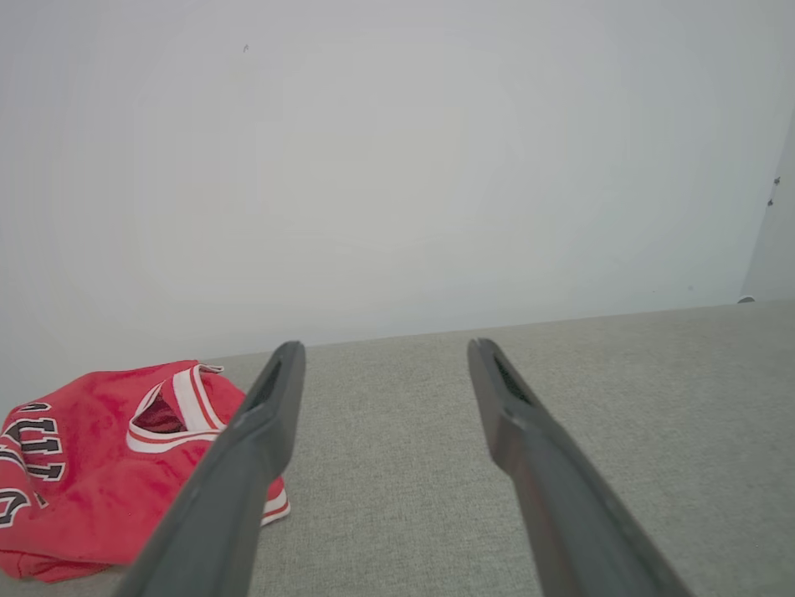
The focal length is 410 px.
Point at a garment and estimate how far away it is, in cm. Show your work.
Pixel: (98, 449)
Endpoints: (11, 575), (153, 367)
Apparent size = sqrt((153 - 11)**2 + (575 - 367)**2) = 252 px
Physical size ~ 17.9 cm
Depth = focal length * physical size / apparent size = 410 * 17.9 / 252 = 29.1 cm
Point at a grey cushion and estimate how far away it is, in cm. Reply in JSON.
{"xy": [741, 411], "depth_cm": 30.3}
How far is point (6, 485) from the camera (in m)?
0.240
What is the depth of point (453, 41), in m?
0.502
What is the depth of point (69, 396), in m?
0.324
